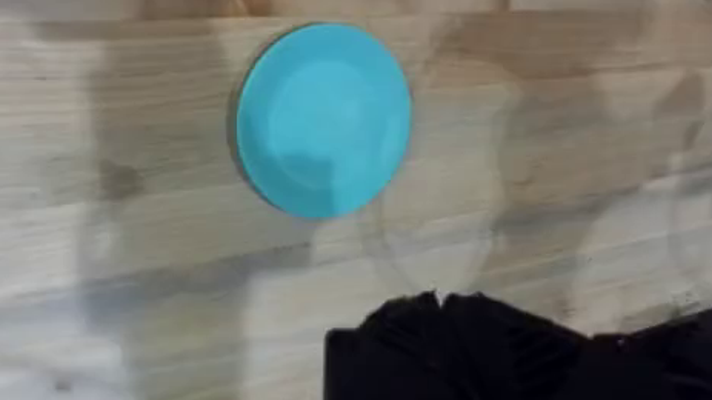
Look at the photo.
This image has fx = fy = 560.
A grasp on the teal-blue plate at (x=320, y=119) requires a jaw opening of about 11.8 centimeters.
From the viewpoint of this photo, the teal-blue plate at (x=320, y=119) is 34.2 centimeters away.
